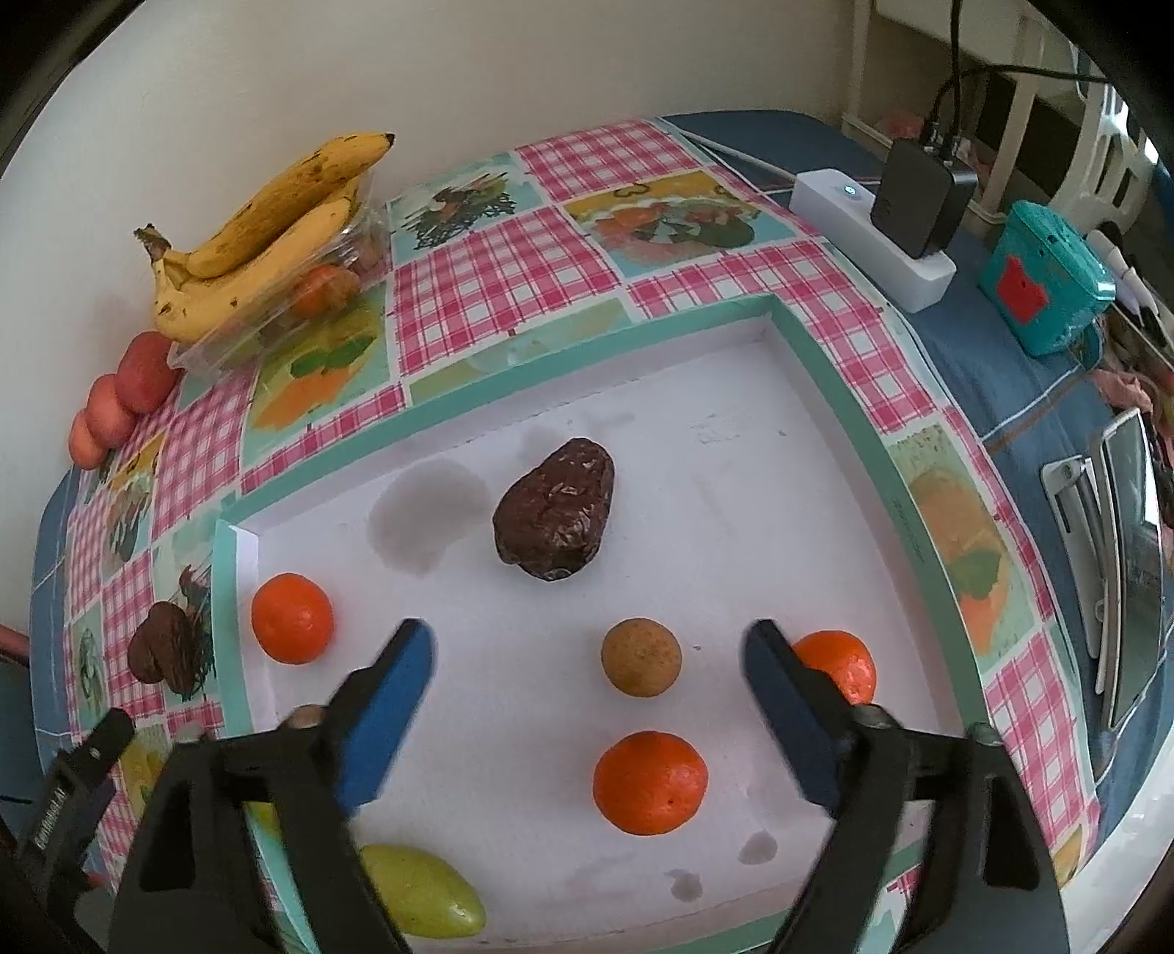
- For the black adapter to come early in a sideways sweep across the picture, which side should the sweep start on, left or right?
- Right.
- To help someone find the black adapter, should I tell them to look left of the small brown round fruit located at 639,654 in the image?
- No.
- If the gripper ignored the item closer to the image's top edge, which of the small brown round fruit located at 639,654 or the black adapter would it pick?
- The small brown round fruit.
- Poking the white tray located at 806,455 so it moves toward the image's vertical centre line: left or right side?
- Right.
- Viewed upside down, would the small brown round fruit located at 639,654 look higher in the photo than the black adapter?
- Yes.
